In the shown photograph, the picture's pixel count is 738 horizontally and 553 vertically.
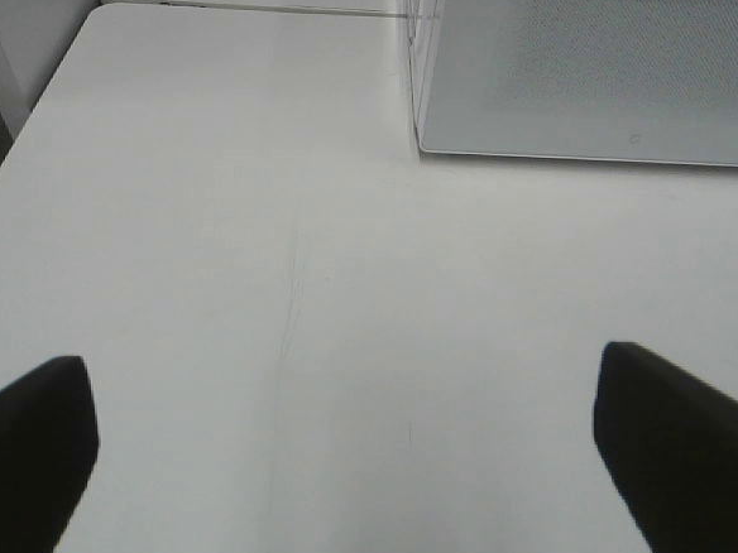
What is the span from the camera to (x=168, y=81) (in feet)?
1.972

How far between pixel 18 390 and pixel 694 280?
47.6 centimetres

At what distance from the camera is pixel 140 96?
1.921 feet

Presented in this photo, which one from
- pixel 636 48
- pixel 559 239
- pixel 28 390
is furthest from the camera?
pixel 559 239

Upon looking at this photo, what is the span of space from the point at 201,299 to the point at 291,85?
26.5 cm

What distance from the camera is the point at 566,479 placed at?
377mm

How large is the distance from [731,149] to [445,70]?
255mm

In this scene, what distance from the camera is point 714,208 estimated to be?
0.521m

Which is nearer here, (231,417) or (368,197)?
(231,417)

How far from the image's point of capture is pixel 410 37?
2.140 ft

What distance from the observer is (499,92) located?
478 mm

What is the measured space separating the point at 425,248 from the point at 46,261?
0.283 meters

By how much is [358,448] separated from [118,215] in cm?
26.8

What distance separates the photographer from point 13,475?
94 millimetres

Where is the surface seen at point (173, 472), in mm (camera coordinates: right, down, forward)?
(-113, 113, 367)

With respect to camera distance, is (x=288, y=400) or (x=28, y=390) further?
(x=288, y=400)

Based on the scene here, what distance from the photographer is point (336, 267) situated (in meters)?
0.467

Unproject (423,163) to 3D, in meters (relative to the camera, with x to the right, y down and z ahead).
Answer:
(0.048, -0.099, 0.542)

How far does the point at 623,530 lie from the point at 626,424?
0.289 m

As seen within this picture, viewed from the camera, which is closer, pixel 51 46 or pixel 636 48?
pixel 636 48

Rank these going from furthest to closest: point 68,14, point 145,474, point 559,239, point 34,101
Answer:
point 68,14 > point 34,101 > point 559,239 > point 145,474

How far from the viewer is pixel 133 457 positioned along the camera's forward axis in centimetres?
37.2

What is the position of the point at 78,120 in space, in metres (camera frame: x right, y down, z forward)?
(-0.265, -0.142, 0.560)
